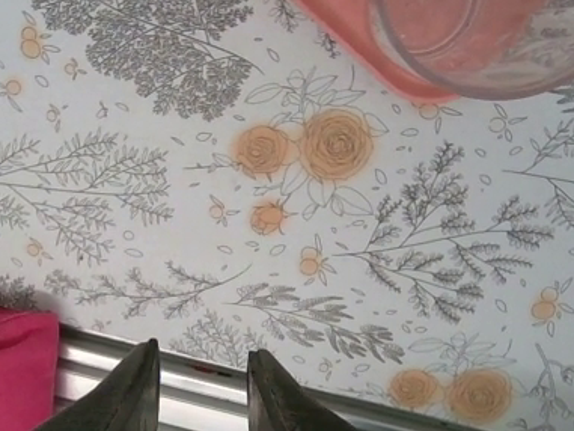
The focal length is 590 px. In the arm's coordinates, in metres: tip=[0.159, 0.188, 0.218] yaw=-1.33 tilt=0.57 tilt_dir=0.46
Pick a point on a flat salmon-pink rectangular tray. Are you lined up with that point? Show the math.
Flat salmon-pink rectangular tray: pixel (350, 15)
Going straight down, the gripper lands at: (257, 207)
Error right in the picture ≈ 0.046 m
Error up in the picture ≈ 0.102 m
Picture right, in the arm's axes = (cos(yaw), sin(yaw)) = (cos(-1.33), sin(-1.33)) = (0.238, -0.971)
Picture up, in the arm's axes = (-sin(yaw), cos(yaw)) = (0.971, 0.238)
Move = error right × picture right + error up × picture up = 0.046 × (0.238, -0.971) + 0.102 × (0.971, 0.238) = (0.110, -0.020) m
Goal = tip + move = (0.159, 0.188) + (0.110, -0.020) = (0.269, 0.168) m
Length of the move = √(0.110² + (-0.020)²) = 0.112 m
Lined up (within 0.02 m)? 0.112 ≥ 0.02, so no
